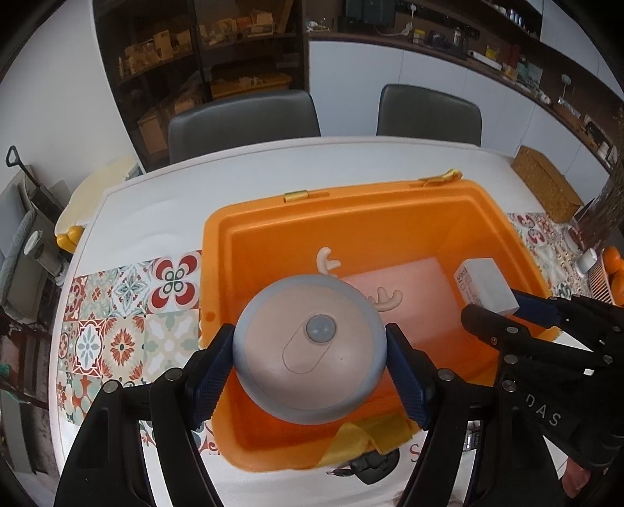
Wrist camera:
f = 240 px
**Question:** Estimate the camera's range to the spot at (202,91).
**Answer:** Its depth is about 73.6 centimeters.

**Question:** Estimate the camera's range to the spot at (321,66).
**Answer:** Its depth is about 67.8 centimeters.

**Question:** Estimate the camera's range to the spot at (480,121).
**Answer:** Its depth is about 51.6 centimeters.

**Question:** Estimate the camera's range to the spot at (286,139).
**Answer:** Its depth is about 52.1 centimeters.

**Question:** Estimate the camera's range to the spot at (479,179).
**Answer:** Its depth is about 45.9 centimeters.

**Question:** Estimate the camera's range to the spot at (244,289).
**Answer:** Its depth is about 20.2 centimeters.

